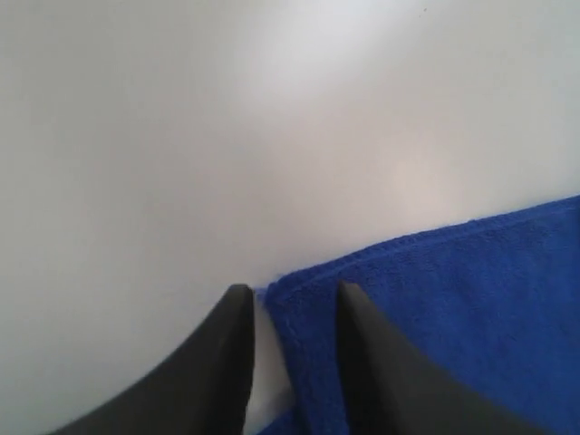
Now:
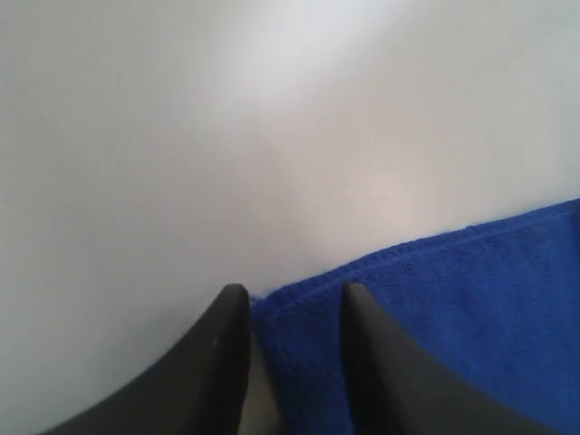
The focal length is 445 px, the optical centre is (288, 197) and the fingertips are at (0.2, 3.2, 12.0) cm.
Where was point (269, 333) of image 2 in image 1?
[278, 311]
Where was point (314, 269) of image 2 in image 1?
[320, 257]
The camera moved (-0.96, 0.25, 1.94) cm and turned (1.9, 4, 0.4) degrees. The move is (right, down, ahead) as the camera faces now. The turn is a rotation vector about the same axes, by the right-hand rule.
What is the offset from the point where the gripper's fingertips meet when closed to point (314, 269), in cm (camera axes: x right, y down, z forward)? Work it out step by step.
In image 1: (320, 257)
Lens distortion: small
Corrected for the turn = (320, 257) rotated by (-1.9, -4, -0.4) degrees = (289, 272)
Shift in x = 289 - 314 = -25 px
Pixels from centre = 289 - 288 = 1 px
Depth = (focal length * move right - pixels from centre * move ahead) / shift = (445 * (-0.96) - 1 * 1.94) / (-25) = (-427.2 - 1.94) / (-25) = -429.14 / (-25) = 17.2 cm
Right of the camera = (x - centre x) * depth / focal length = (314 - 288) * 17.2 / 445 = 1.0 cm
Down from the camera = (y - centre y) * depth / focal length = (269 - 197) * 17.2 / 445 = 2.8 cm
From the fingertips = (right, down, depth) - fingertips = (1.0, 2.8, 17.2) - (0.2, 3.2, 12.0) = (0.8, -0.4, 5.2) cm
Between the fingers? no
